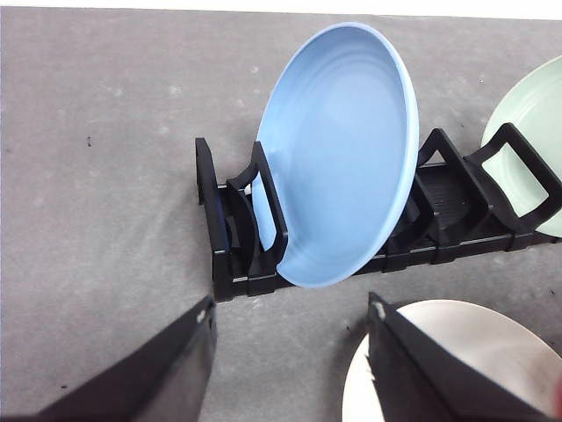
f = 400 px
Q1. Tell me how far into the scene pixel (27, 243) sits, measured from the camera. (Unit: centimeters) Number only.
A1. 34.9

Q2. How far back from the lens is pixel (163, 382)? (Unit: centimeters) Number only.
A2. 8.1

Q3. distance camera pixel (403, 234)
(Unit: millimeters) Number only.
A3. 373

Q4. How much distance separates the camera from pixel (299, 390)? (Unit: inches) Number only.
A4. 12.1

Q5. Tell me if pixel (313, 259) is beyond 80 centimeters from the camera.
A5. Nope.

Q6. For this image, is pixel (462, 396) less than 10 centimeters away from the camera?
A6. Yep.

